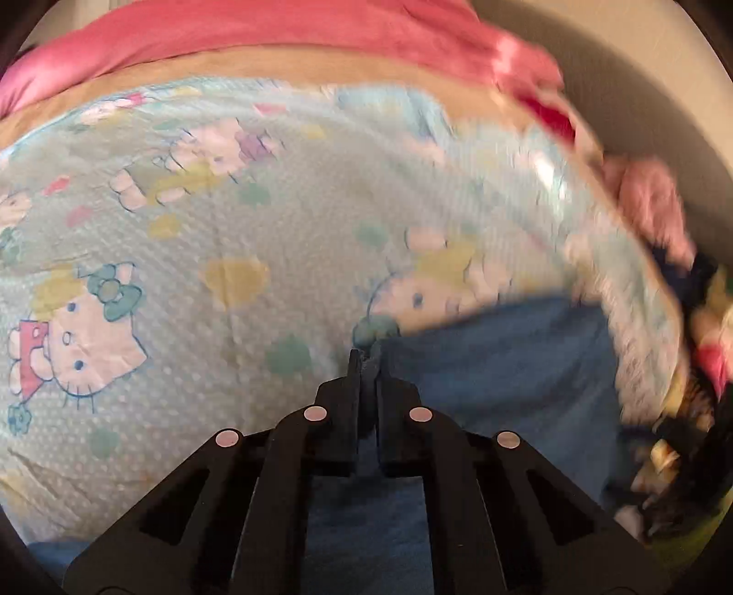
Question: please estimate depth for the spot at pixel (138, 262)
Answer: 117mm

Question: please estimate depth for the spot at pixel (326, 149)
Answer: 199mm

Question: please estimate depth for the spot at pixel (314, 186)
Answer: 177mm

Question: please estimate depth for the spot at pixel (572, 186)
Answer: 394mm

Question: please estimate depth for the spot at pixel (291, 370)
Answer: 121mm

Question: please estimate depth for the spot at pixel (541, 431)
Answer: 125mm

